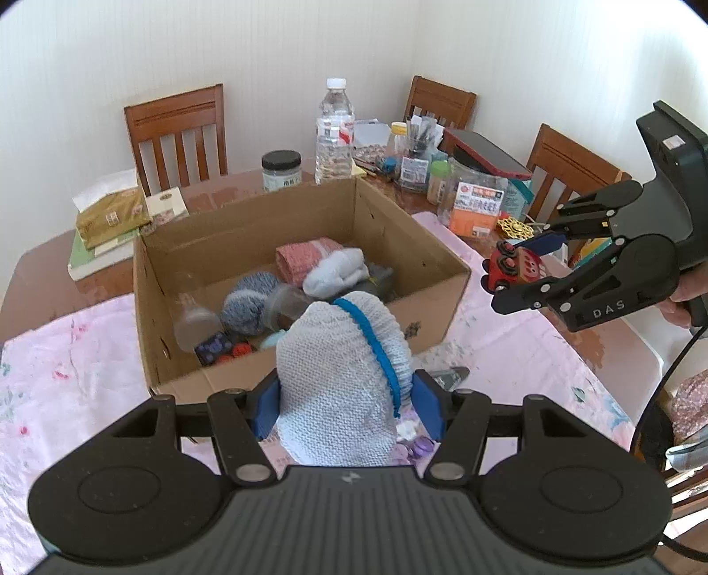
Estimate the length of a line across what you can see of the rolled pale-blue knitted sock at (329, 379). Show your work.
Real size ~ 5.7 cm
Edges: (278, 379), (412, 379)
Size in the image = 412 - 278 = 134 px
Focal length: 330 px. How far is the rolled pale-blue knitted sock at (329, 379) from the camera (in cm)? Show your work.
Distance = focal length * real size / size in the image = 330 * 5.7 / 134 = 14.0 cm
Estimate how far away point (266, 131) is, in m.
1.230
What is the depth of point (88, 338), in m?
0.322
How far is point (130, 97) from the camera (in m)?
0.833
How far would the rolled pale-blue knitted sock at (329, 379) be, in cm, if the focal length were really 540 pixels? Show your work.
Distance = focal length * real size / size in the image = 540 * 5.7 / 134 = 23.0 cm
